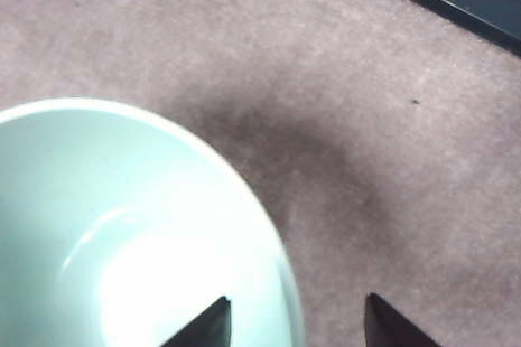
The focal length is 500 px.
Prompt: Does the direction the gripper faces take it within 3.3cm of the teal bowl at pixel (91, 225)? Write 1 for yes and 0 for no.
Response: 0

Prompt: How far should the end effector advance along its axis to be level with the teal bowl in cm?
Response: 4.9cm

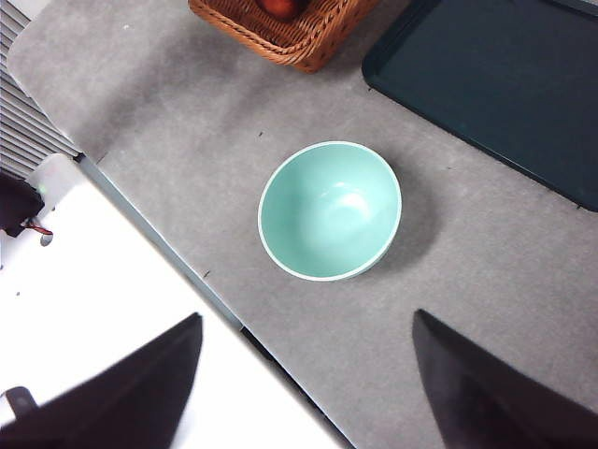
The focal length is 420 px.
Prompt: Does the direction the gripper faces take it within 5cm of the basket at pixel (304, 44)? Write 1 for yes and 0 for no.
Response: 0

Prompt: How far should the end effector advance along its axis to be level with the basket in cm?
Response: 31.8cm

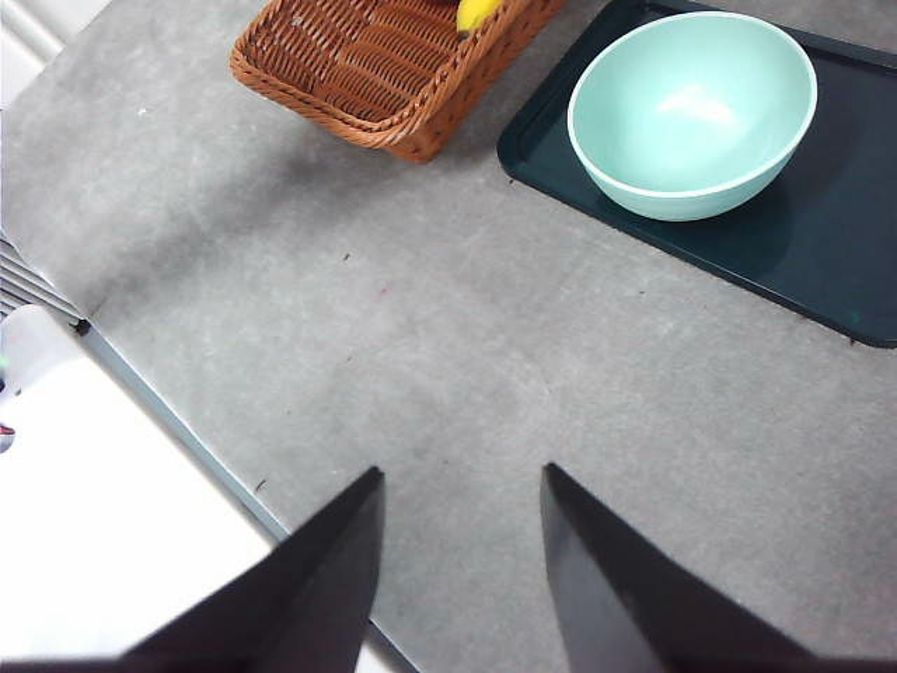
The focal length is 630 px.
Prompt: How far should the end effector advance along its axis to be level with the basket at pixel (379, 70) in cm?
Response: 42.3cm

